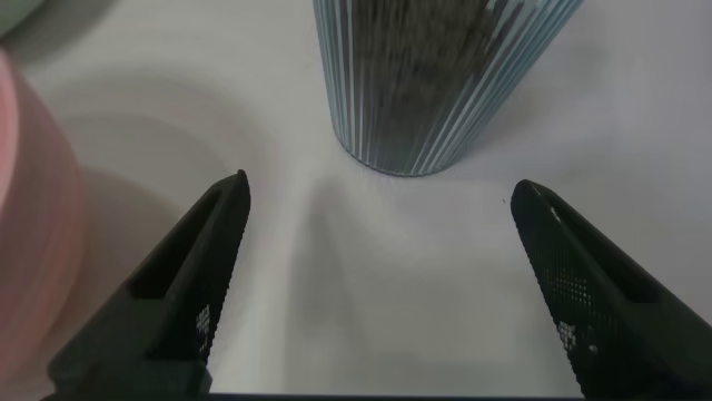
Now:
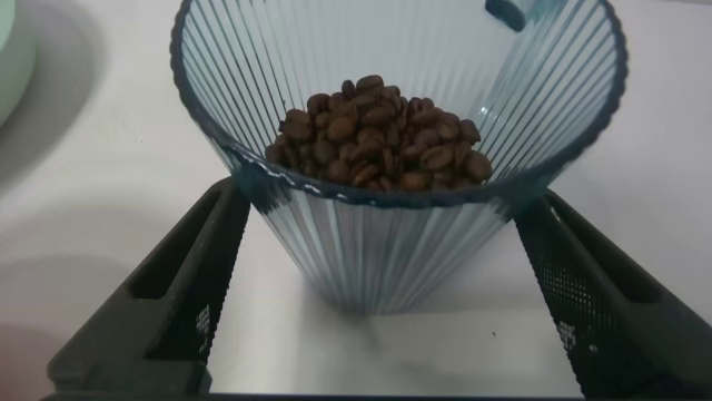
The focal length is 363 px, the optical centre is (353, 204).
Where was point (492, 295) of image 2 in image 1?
[505, 174]
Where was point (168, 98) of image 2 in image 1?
out of view
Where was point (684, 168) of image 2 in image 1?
[691, 86]
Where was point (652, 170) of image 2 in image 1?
[661, 86]
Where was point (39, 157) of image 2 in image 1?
[92, 27]
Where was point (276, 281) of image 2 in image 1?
[315, 148]
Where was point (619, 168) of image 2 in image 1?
[630, 81]
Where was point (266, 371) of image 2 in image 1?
[306, 217]
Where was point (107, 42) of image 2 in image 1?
out of view
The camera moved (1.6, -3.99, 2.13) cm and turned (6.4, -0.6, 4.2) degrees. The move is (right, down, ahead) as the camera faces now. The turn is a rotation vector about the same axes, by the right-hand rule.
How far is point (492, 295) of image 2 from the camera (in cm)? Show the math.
Same point in image 1: (505, 174)
Lens distortion: small
Without the rotation = (505, 174) rotated by (-6.4, 0.6, -4.2) degrees = (508, 203)
Disparity in y = 203 − 295 = -92 px
Pixels from centre = 203 − 204 = -1 px
Depth = (focal length × move down − pixels from centre × move ahead) / disparity = (363 × (-3.99) − (-1) × 2.13) / (-92) = (-1448.37 − (-2.13)) / (-92) = -1446.24 / (-92) = 15.7 cm
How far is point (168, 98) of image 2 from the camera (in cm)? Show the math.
Same point in image 1: out of view, so can't triangulate
Depth ≈ 20.9 cm
